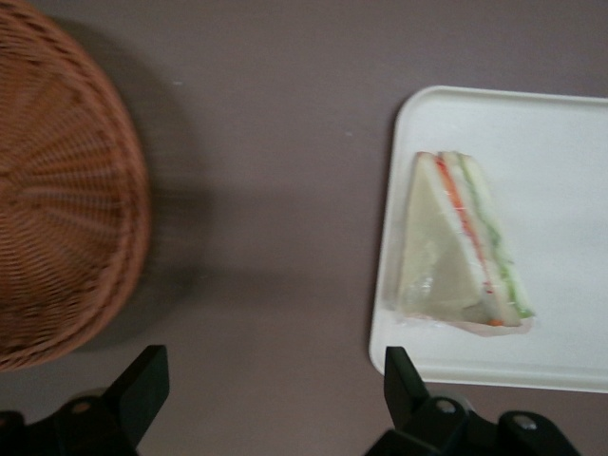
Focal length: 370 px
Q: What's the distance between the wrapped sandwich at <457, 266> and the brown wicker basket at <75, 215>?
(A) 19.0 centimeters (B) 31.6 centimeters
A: B
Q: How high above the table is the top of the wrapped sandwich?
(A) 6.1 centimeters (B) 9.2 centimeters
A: B
